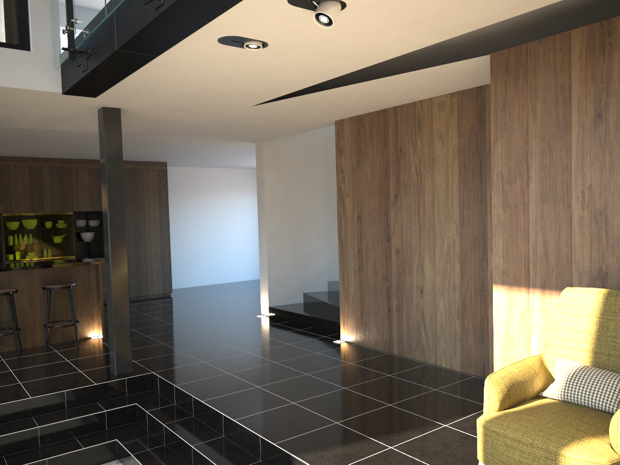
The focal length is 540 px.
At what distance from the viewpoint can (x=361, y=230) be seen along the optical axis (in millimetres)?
6236

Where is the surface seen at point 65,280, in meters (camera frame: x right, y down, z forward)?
(-3.19, 0.53, 6.98)

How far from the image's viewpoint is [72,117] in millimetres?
5787

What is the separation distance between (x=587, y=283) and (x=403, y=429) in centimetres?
162

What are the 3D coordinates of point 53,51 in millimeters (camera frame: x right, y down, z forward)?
(-2192, -1613, 4590)

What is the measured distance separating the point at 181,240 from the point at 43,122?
604 centimetres

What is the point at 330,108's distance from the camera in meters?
5.74

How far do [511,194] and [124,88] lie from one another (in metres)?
3.24

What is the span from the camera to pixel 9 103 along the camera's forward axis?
16.5 ft

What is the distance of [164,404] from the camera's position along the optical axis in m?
5.07

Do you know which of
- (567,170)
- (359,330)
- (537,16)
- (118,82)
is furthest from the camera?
(359,330)

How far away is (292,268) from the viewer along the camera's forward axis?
851 centimetres

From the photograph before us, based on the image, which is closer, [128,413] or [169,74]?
[169,74]

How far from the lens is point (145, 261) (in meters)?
10.6

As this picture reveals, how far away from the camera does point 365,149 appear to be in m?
6.11

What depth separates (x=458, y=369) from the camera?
17.2ft

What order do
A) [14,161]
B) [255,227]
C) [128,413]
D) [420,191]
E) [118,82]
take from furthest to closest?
[255,227] > [14,161] > [420,191] > [128,413] > [118,82]

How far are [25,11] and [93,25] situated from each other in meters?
1.39

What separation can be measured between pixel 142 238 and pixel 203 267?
81.6 inches

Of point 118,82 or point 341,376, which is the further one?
point 341,376

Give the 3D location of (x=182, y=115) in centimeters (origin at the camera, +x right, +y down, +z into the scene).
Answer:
(-139, -136, 587)

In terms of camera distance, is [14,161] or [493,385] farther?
[14,161]

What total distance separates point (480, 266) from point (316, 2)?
9.80ft
